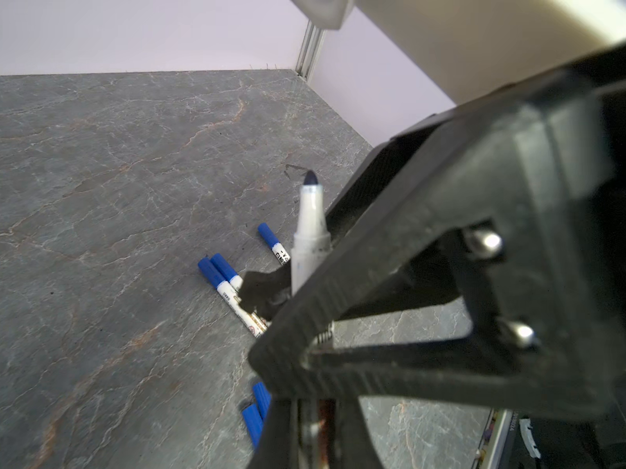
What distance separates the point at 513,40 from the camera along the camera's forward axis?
0.063 metres

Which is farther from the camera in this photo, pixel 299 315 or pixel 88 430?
pixel 88 430

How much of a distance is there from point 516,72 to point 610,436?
1.158 ft

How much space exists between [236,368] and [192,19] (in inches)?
21.49

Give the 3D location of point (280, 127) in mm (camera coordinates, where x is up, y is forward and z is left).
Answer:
(195, 508, 63)

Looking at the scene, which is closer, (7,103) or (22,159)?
(22,159)

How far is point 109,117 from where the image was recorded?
1.215 ft

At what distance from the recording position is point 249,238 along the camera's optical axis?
0.340 m

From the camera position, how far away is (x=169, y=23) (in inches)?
17.52

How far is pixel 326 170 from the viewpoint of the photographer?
48.2 cm

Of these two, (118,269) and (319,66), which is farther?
(319,66)

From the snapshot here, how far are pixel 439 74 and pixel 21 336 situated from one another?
0.330 meters

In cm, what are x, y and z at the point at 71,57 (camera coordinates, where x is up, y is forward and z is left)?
(24.7, 38.3, 36.2)

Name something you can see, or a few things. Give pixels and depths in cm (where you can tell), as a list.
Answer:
- bare pen (308,239): 8.3 cm
- nib (310,178)

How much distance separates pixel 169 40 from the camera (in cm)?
46.0

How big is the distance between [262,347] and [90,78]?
53.4 centimetres

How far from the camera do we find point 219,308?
27.9 centimetres

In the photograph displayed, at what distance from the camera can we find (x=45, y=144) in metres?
0.312
